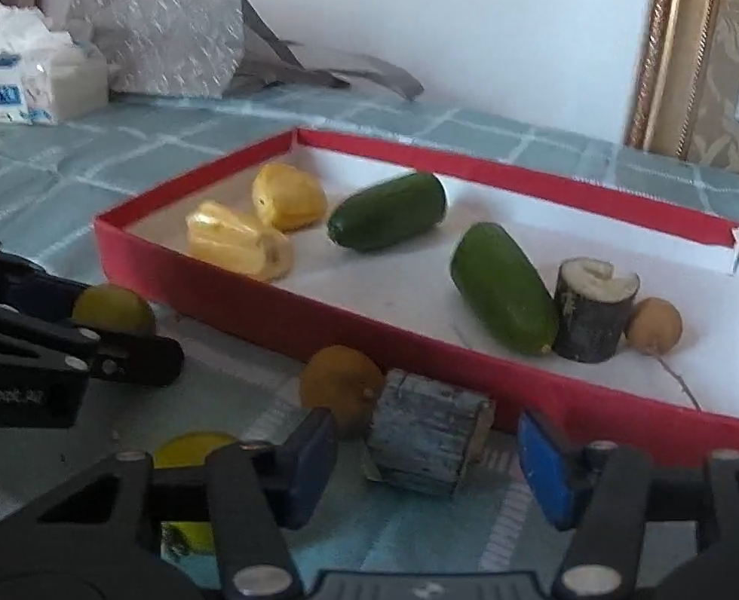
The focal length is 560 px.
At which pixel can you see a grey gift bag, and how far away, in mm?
(166, 40), 568 mm

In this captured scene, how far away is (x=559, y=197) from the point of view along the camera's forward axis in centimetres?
33.0

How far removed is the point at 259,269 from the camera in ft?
0.854

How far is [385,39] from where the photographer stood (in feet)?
2.560

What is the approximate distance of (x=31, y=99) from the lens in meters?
0.506

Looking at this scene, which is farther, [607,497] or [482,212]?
[482,212]

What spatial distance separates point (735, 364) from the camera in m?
0.223

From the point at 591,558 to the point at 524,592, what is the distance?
0.011 m

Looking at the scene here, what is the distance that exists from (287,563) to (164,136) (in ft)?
1.576

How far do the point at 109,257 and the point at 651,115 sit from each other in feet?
1.963

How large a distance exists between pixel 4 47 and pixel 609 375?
0.678 m

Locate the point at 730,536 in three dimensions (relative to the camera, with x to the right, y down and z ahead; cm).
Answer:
(4.5, 3.1, 5.6)

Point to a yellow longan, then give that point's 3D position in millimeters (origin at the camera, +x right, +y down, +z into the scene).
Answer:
[341,383], at (-9, 27, 183)

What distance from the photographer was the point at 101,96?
22.45 inches

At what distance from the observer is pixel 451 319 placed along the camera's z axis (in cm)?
25.1

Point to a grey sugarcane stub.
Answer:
(431,443)

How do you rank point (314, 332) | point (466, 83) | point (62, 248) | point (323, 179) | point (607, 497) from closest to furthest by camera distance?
1. point (607, 497)
2. point (314, 332)
3. point (62, 248)
4. point (323, 179)
5. point (466, 83)

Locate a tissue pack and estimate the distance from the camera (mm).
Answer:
[41, 81], 491 mm

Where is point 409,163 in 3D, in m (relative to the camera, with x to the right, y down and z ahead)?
(0.026, -0.090, 0.363)

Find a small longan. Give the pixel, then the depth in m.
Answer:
(656, 324), 0.219 m

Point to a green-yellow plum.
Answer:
(114, 309)

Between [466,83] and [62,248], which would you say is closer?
[62,248]

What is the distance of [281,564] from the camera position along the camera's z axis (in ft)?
0.204
